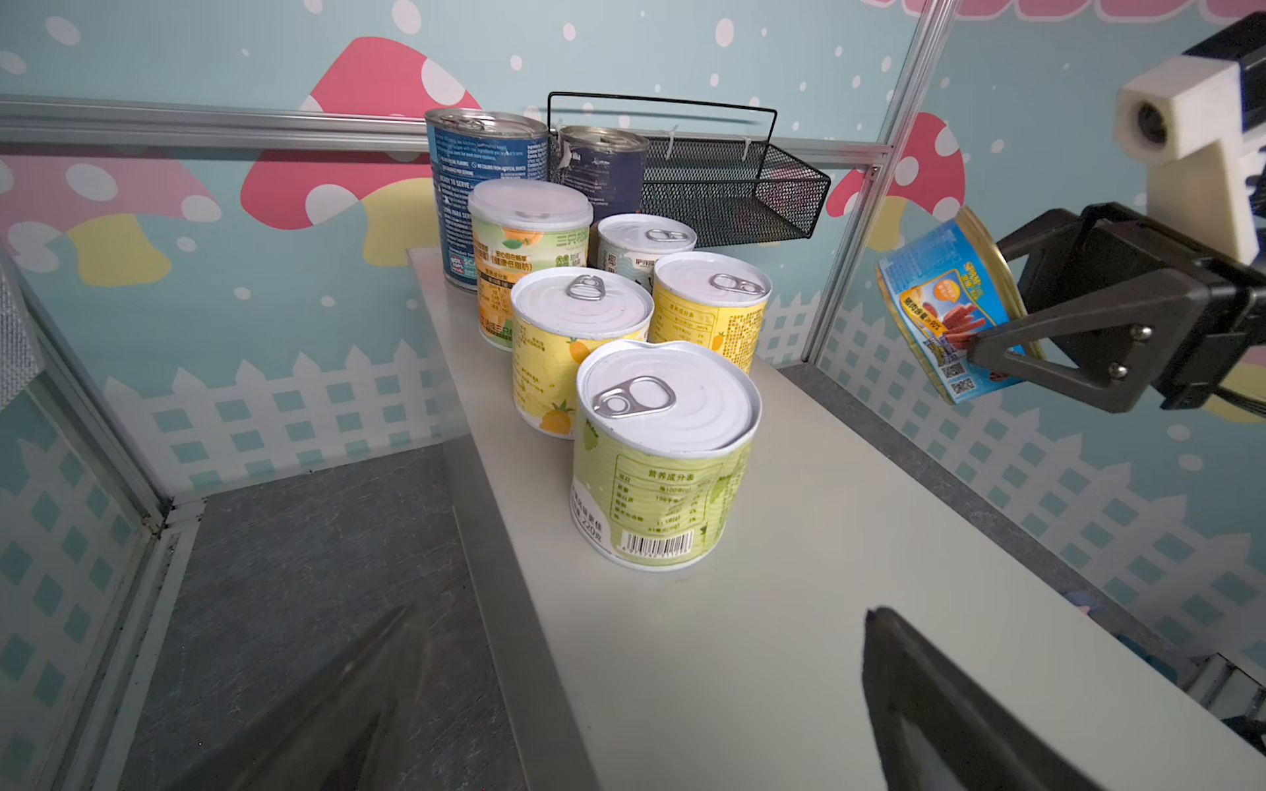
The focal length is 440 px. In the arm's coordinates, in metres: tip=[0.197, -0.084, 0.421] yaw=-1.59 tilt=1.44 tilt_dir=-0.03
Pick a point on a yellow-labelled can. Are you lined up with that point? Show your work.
Yellow-labelled can: at (709, 289)
Where the gripper would land, going straight down: (614, 764)
Offset right in the image ≈ 0.046 m
Offset up in the image ≈ 0.202 m
Image right, in the arm's axes = (cos(yaw), sin(yaw)) = (cos(-1.59), sin(-1.59)) = (-0.019, -1.000)
Image up, in the arm's axes = (-sin(yaw), cos(yaw)) = (1.000, -0.019)
Move = offset right × image right + offset up × image up = 0.046 × (-0.019, -1.000) + 0.202 × (1.000, -0.019) = (0.201, -0.050) m
New position = tip + move = (0.197, -0.084) + (0.201, -0.050) = (0.398, -0.134) m
Distance to move = √(0.201² + (-0.050)²) = 0.207 m
Lined up (within 0.02 m)? 0.207 ≥ 0.02, so no
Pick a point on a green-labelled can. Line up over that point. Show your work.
Green-labelled can: at (670, 402)
Where the gripper would land, going straight down: (614, 764)
Offset right in the image ≈ 0.013 m
Offset up in the image ≈ 0.088 m
Image right, in the arm's axes = (cos(yaw), sin(yaw)) = (cos(-1.59), sin(-1.59)) = (-0.019, -1.000)
Image up, in the arm's axes = (-sin(yaw), cos(yaw)) = (1.000, -0.019)
Move = offset right × image right + offset up × image up = 0.013 × (-0.019, -1.000) + 0.088 × (1.000, -0.019) = (0.088, -0.015) m
New position = tip + move = (0.197, -0.084) + (0.088, -0.015) = (0.285, -0.099) m
Distance to move = √(0.088² + (-0.015)²) = 0.089 m
Already lined up (within 0.02 m)? 0.089 ≥ 0.02, so no
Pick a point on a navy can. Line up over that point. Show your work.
Navy can: at (604, 155)
Where the gripper would land, going straight down: (614, 764)
Offset right in the image ≈ -0.028 m
Offset up in the image ≈ 0.324 m
Image right, in the arm's axes = (cos(yaw), sin(yaw)) = (cos(-1.59), sin(-1.59)) = (-0.019, -1.000)
Image up, in the arm's axes = (-sin(yaw), cos(yaw)) = (1.000, -0.019)
Move = offset right × image right + offset up × image up = -0.028 × (-0.019, -1.000) + 0.324 × (1.000, -0.019) = (0.325, 0.022) m
New position = tip + move = (0.197, -0.084) + (0.325, 0.022) = (0.522, -0.062) m
Distance to move = √(0.325² + 0.022²) = 0.326 m
Already lined up (within 0.02 m)? 0.326 ≥ 0.02, so no
